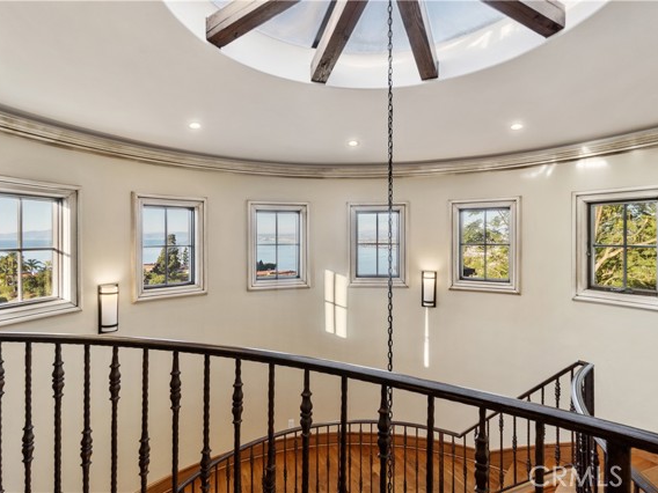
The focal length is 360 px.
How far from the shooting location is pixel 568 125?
2933mm

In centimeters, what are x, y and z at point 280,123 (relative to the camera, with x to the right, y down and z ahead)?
(-39, -101, 294)

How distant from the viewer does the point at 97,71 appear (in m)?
2.07

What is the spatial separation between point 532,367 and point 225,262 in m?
3.61

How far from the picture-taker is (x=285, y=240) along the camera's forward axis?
4.63 meters

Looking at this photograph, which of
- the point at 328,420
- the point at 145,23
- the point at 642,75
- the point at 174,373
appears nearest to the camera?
the point at 174,373

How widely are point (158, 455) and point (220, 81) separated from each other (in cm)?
362

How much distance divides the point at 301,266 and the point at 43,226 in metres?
2.61

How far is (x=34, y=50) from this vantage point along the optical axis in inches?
73.2

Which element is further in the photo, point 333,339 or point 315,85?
point 333,339

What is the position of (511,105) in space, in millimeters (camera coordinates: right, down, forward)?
(1293, -997, 2518)

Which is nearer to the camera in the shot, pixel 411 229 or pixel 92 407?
pixel 92 407

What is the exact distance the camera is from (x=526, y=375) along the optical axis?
3881 mm

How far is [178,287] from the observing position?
3.91 meters

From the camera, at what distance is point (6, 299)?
2.80 meters

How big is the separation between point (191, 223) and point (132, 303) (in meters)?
1.04

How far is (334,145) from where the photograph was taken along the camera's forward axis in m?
3.58

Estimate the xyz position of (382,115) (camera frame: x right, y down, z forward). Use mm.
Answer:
(412, -1004, 2732)

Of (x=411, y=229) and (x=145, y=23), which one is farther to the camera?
(x=411, y=229)

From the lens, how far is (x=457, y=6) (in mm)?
2004

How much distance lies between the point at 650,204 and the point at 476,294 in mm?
1808

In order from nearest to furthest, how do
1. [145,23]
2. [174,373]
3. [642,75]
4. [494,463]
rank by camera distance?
[174,373] → [145,23] → [642,75] → [494,463]

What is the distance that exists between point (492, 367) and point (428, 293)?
1.10m
